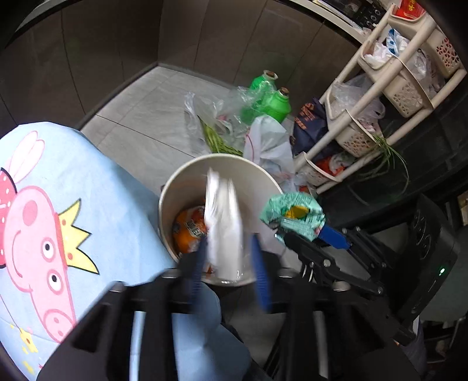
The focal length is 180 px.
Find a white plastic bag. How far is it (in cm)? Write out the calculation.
Location: (223, 221)
Endpoints: (206, 226), (241, 222)
Size in pixels = sqrt((241 - 206)^2 + (226 - 222)^2) = 35 px
True size: about 3.5 cm
Distance from the camera = focal length * true size / size in pixels = 180 * 3.5 / 35 = 18.0 cm
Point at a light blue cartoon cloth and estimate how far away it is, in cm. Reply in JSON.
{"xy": [78, 224], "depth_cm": 10.5}
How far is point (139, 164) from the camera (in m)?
0.726
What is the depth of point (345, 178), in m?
0.704
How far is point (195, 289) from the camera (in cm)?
7.7
